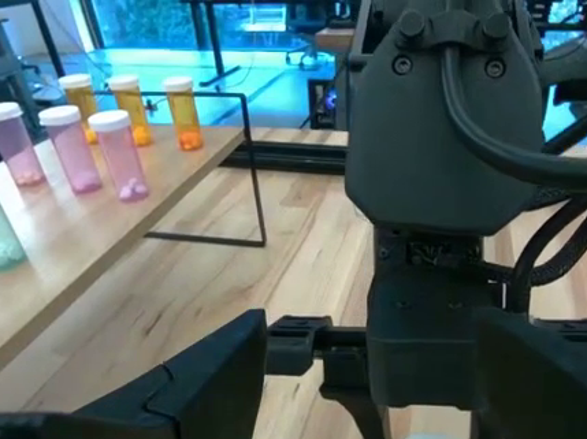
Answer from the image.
Tell me whether the bottle located at column 59, row 118 is left or right of the end effector.
Answer:
left
How deep is the bottle located at column 59, row 118 relative to the fingertips, in the gripper's pointing direction, in centimeters? Just the number.
Answer:
22.9
How much up or down, in gripper terms, separates the jaws' aim from the bottle located at column 59, row 118, in centimeters? Just the number. Use signs: + is down.
Answer:
-3.7
